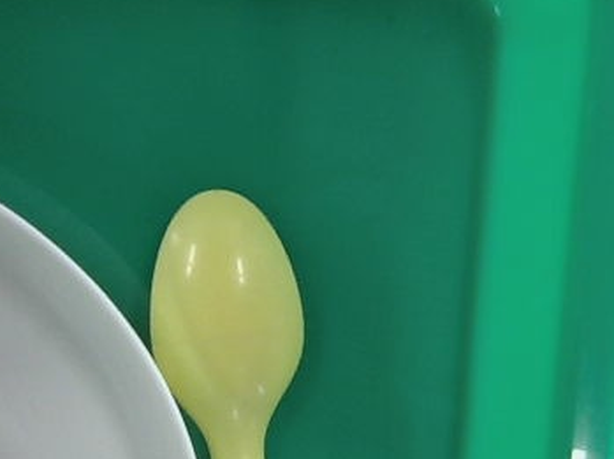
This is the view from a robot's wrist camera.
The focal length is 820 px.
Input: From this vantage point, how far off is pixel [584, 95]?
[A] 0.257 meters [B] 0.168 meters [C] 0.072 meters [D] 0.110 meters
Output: B
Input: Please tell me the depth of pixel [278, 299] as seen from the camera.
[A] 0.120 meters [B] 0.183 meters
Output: B
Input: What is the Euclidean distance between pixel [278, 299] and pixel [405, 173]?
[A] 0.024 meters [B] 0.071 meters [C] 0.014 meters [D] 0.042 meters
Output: D
